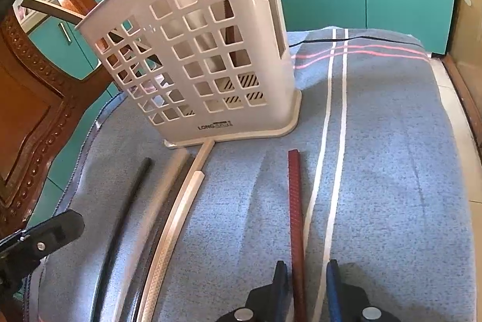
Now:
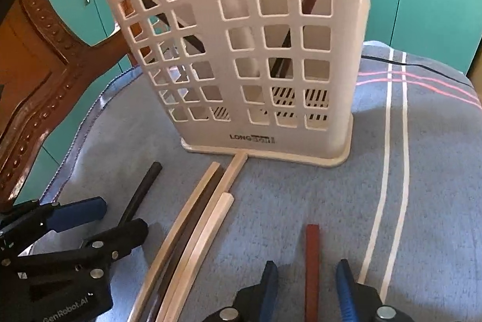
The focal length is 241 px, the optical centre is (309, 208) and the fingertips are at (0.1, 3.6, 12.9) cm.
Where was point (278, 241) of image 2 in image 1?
[237, 198]
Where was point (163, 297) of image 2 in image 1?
[149, 269]
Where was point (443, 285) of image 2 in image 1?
[388, 216]
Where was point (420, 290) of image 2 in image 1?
[365, 223]
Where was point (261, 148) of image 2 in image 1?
[224, 132]
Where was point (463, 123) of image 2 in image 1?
[404, 75]
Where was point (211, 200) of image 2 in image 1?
[186, 180]
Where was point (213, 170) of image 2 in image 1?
[185, 156]
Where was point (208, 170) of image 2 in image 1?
[181, 157]
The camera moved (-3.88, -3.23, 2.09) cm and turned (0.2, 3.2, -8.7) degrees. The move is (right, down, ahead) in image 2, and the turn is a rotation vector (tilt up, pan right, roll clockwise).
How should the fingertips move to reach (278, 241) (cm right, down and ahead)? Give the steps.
In image 1: (237, 198)
Lens distortion: small
Corrected for the turn = (237, 198) rotated by (-0.2, -3.2, 8.7) degrees = (224, 187)
Parallax in x = 224 - 278 = -54 px
Pixels from centre = 224 - 309 = -85 px
Depth = (focal length * move right - pixels from centre * move ahead) / parallax = (241 * (-3.88) - (-85) * 2.09) / (-54) = (-935.08 - (-177.65)) / (-54) = -757.43 / (-54) = 14.0 cm
Right of the camera = (x - centre x) * depth / focal length = (278 - 309) * 14.0 / 241 = -1.8 cm
Down from the camera = (y - centre y) * depth / focal length = (241 - 208) * 14.0 / 241 = 1.9 cm
From the fingertips = (right, down, depth) - fingertips = (-1.8, 1.9, 14.0) - (0.1, 3.6, 12.9) = (-1.9, -1.7, 1.1) cm
Between the fingers? maybe
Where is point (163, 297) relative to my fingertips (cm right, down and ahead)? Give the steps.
In image 1: (149, 269)
Lens distortion: too large to triangulate
Depth: about 11.7 cm
Right of the camera: about -8.6 cm
Down from the camera: about 5.3 cm
From the fingertips = (right, down, depth) - fingertips = (-8.6, 5.3, 11.7) - (0.1, 3.6, 12.9) = (-8.7, 1.7, -1.2) cm
Between the fingers? no
